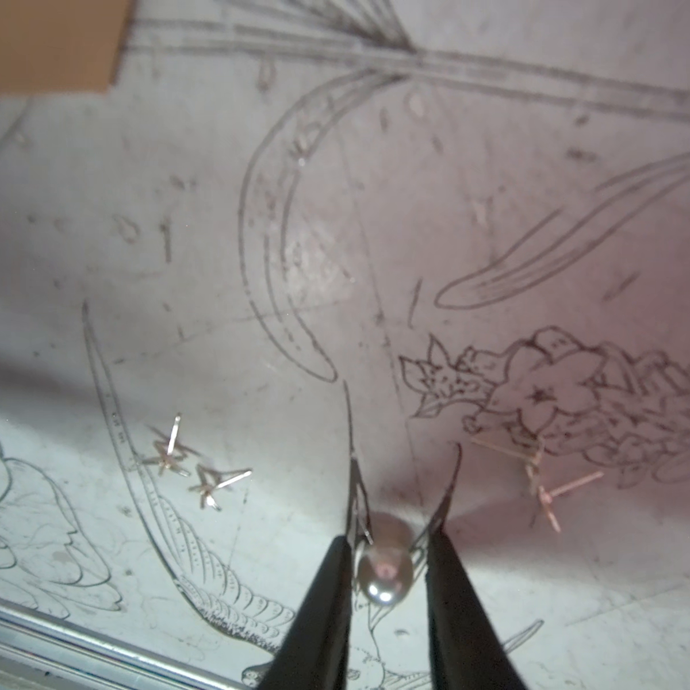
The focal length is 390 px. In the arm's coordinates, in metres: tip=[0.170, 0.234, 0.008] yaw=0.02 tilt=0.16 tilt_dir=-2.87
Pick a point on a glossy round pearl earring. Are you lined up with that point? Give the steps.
Glossy round pearl earring: at (383, 576)
Going straight down, the gripper lands at: (390, 559)
Offset right in the image ~ -0.001 m
Offset up in the image ~ -0.003 m
Image right, in the arm's axes = (cos(yaw), sin(yaw)) = (cos(0.02), sin(0.02)) = (1.000, 0.020)
Image up, in the arm's axes = (-sin(yaw), cos(yaw)) = (-0.020, 1.000)
Move = offset right * image right + offset up * image up = -0.001 * (1.000, 0.020) + (-0.003) * (-0.020, 1.000) = (-0.001, -0.003) m
New position = tip + move = (0.170, 0.234) + (-0.001, -0.003) = (0.169, 0.231) m
Distance to move = sqrt((-0.001)**2 + (-0.003)**2) = 0.003 m
Lined up (within 0.02 m)? 0.003 < 0.02, so yes
